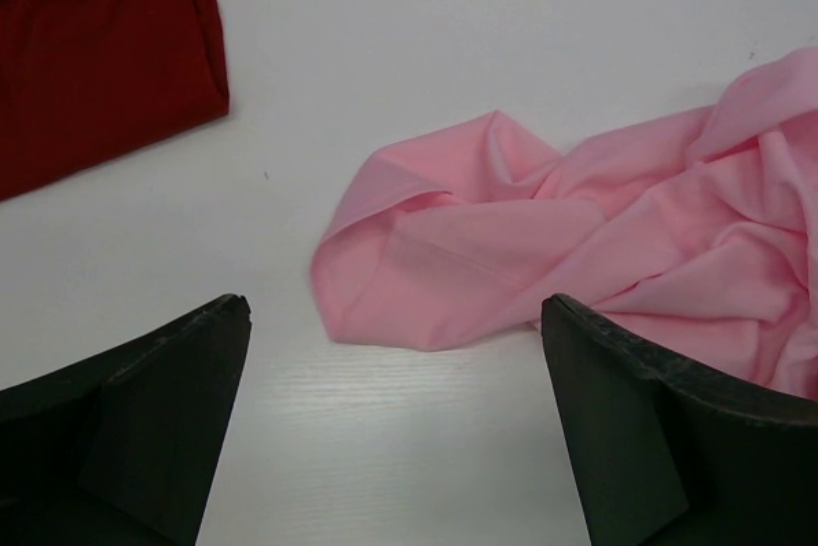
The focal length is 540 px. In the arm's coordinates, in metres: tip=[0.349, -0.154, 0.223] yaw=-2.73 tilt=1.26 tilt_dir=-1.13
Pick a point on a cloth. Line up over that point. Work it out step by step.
Cloth: at (694, 224)
Where the gripper would land: (441, 388)
Offset right in the picture ≈ 0.159 m
Offset up in the picture ≈ 0.089 m
Picture right, in the arm's axes = (cos(yaw), sin(yaw)) = (cos(-2.73), sin(-2.73)) = (-0.916, -0.400)
Picture up, in the arm's axes = (-sin(yaw), cos(yaw)) = (0.400, -0.916)
Move = offset right × picture right + offset up × picture up = 0.159 × (-0.916, -0.400) + 0.089 × (0.400, -0.916) = (-0.110, -0.145) m
Target = tip + move = (0.349, -0.154) + (-0.110, -0.145) = (0.239, -0.299) m
Length of the move = √((-0.110)² + (-0.145)²) = 0.182 m
Lined up before the move (within 0.02 m)? 0.182 ≥ 0.02, so no
